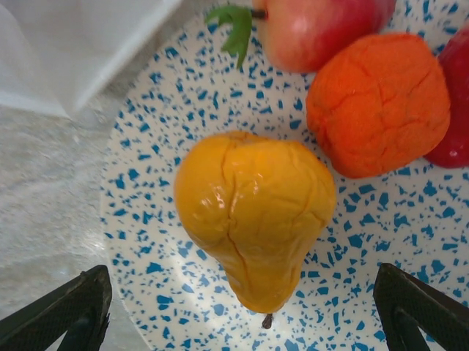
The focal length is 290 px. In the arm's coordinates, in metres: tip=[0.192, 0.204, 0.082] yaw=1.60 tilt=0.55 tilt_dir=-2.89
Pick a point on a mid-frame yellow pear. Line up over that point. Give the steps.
Mid-frame yellow pear: at (253, 212)
Spot straight below the gripper: (249, 267)
Error right in the picture: about 0.003 m
Error up in the picture: about 0.022 m
Picture right, in the arm's axes = (cos(yaw), sin(yaw)) = (cos(1.60), sin(1.60)) = (-0.029, 1.000)
Picture up, in the arm's axes = (-sin(yaw), cos(yaw)) = (-1.000, -0.029)
Move = error right * picture right + error up * picture up = 0.003 * (-0.029, 1.000) + 0.022 * (-1.000, -0.029) = (-0.022, 0.002) m
Target = tip + move = (0.192, 0.204) + (-0.022, 0.002) = (0.170, 0.206) m
Distance to move = sqrt((-0.022)^2 + 0.002^2) = 0.022 m
Lined up before the move (within 0.02 m)? 0.022 >= 0.02, so no
